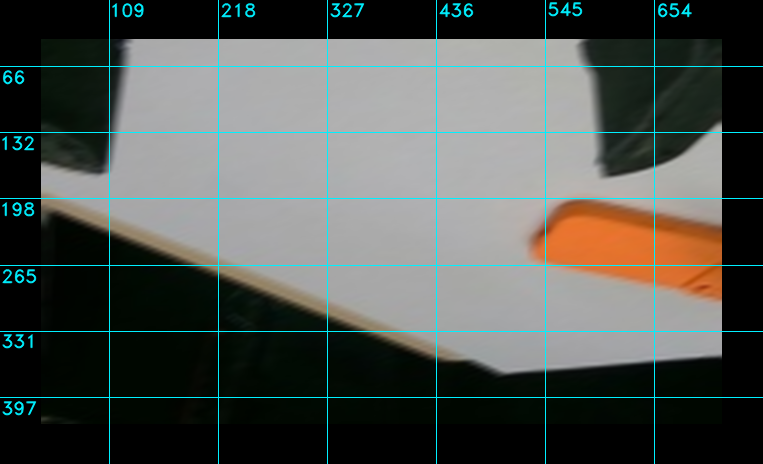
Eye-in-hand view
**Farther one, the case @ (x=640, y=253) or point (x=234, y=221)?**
point (x=234, y=221)

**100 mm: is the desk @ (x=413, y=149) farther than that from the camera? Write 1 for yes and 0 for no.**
1

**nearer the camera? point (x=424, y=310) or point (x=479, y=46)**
point (x=479, y=46)

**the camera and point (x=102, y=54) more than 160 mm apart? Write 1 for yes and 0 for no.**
0

